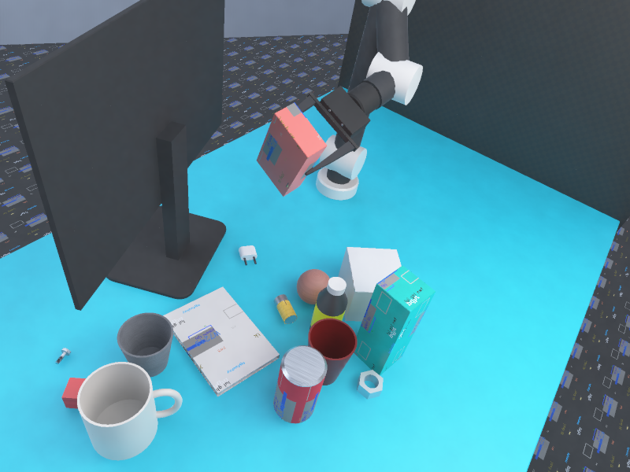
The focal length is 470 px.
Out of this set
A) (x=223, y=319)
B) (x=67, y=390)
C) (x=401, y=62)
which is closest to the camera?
(x=67, y=390)

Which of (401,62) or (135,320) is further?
(401,62)

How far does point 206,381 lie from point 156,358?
0.10 meters

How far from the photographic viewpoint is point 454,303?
0.96 m

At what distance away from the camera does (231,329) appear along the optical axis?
2.688 feet

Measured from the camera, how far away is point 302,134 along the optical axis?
0.73 m

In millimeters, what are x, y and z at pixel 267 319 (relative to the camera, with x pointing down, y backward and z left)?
(153, -860, 87)

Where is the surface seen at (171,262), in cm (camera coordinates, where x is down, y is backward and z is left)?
(5.1, -90.9, 27.6)

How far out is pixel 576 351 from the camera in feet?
6.37

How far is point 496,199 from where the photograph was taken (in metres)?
1.25

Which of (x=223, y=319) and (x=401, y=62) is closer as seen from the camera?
(x=223, y=319)

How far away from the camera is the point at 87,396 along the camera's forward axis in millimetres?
634

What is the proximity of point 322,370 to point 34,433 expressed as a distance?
0.41 m

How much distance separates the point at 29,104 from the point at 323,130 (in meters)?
0.98

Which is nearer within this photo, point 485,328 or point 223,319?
point 223,319

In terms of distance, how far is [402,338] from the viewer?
756 mm

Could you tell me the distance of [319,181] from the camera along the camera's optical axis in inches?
44.81

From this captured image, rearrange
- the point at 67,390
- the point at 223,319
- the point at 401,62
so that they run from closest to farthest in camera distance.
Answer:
the point at 67,390, the point at 223,319, the point at 401,62

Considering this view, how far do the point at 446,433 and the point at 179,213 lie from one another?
1.922 feet

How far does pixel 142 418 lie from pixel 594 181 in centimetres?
122.5

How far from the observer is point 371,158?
4.264ft

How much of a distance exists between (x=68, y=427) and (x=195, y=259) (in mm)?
357

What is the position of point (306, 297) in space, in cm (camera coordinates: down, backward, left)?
(11.3, -86.6, 1.5)
